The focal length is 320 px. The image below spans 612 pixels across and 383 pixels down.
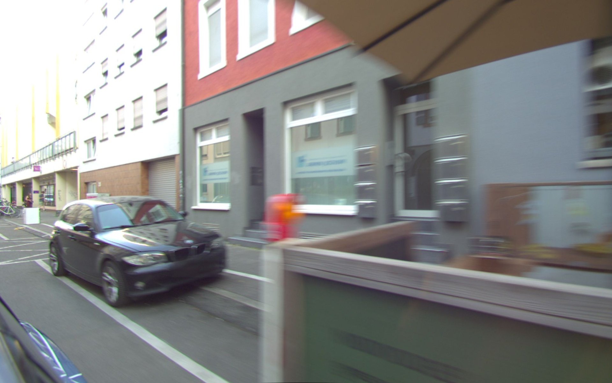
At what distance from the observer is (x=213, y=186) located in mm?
10321

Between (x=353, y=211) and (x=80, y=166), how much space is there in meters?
18.7

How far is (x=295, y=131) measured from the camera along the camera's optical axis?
7.73 metres

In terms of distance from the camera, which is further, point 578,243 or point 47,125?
point 47,125

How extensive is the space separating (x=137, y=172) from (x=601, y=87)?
45.9ft

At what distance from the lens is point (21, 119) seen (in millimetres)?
35648

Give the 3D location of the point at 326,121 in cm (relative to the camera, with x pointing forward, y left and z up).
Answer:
(678, -53, 143)

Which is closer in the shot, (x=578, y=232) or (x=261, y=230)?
(x=578, y=232)

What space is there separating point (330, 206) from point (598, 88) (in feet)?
15.4

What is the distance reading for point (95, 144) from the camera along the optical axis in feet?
59.8

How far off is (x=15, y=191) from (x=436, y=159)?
175 feet

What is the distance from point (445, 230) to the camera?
503 cm

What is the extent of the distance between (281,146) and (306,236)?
2.06 meters

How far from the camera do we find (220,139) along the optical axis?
30.6ft

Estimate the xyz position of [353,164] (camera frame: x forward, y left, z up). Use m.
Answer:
(6.38, -1.06, 0.50)

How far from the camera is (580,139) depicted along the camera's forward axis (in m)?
3.98

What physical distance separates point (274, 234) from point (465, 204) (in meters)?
4.22

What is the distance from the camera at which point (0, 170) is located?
45.7 metres

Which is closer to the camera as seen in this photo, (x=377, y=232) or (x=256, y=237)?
(x=377, y=232)

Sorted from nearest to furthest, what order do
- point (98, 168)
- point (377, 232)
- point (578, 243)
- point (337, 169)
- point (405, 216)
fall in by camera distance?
point (578, 243)
point (377, 232)
point (405, 216)
point (337, 169)
point (98, 168)

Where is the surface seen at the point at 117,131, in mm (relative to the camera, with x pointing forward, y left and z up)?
(14956, 8632, 2693)

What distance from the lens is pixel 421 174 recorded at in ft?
19.5

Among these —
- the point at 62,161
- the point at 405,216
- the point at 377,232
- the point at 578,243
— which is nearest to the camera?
the point at 578,243
